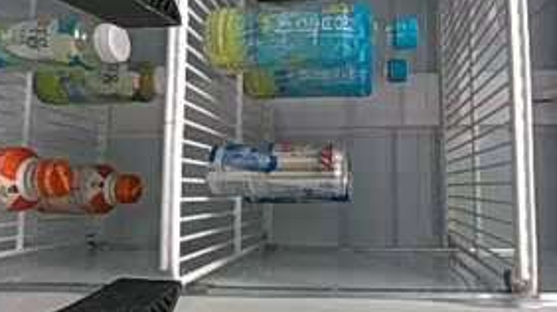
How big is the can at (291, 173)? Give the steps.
Actual size ≈ 13.5 cm
Edge pixels: (210, 173), (350, 173)
Size in pixels = 350 - 210 = 140 px
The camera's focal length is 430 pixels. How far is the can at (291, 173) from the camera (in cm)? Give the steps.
Depth = focal length × actual size / size in pixels = 430 × 13.5 / 140 = 41.5 cm
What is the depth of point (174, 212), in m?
0.346
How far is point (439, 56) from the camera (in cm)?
67.7
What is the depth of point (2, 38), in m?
0.424
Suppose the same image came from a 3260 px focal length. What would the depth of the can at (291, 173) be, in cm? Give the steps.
Depth = focal length × actual size / size in pixels = 3260 × 13.5 / 140 = 314.4 cm
